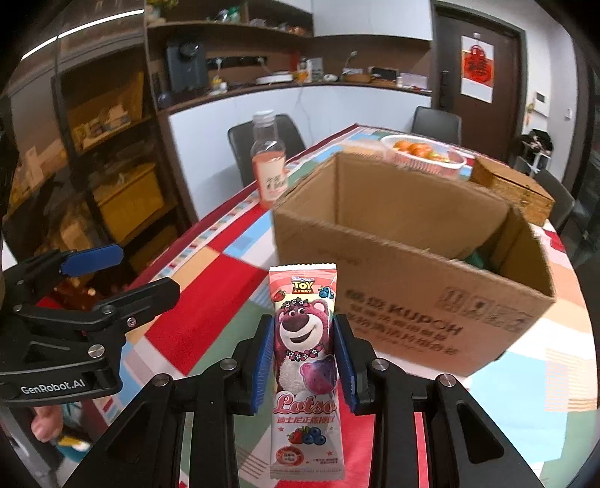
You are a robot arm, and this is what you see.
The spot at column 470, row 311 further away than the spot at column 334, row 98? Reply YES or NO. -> NO
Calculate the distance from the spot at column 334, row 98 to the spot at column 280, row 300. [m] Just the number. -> 2.162
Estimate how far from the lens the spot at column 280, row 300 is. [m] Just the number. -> 0.112
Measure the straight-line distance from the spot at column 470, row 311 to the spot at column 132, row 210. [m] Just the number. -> 1.140
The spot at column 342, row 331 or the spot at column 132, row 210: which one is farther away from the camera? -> spot at column 132, row 210
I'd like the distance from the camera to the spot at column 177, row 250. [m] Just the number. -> 0.379
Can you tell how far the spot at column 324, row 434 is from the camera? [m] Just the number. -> 0.079
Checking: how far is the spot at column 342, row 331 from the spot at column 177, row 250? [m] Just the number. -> 0.377
